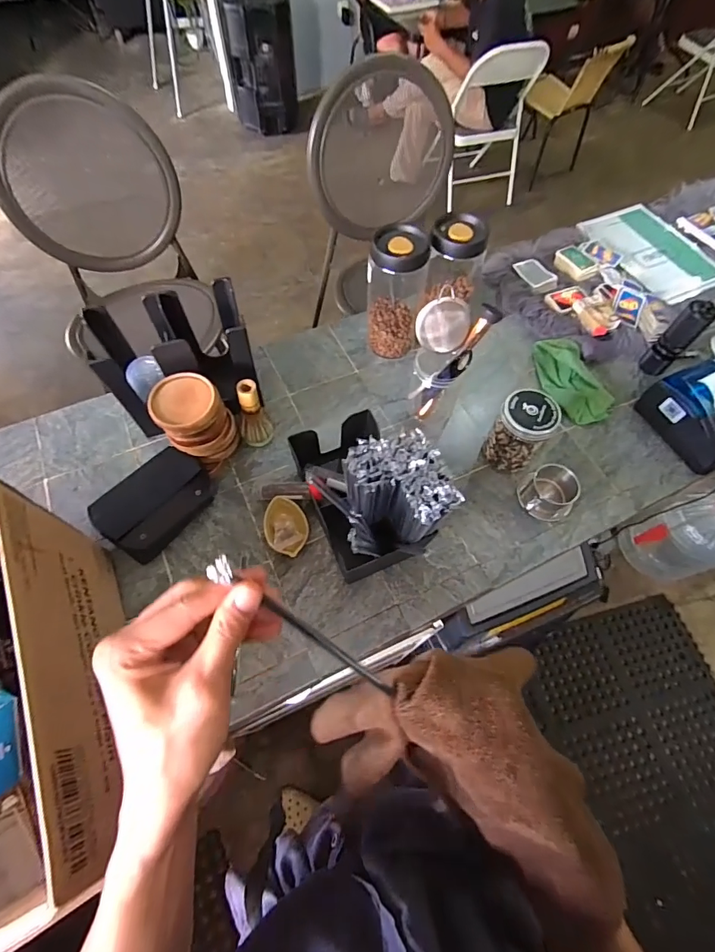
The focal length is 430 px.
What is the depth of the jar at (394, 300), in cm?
80.6
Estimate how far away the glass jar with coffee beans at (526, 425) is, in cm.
72.3
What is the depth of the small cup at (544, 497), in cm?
71.7
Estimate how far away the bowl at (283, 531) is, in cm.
68.4
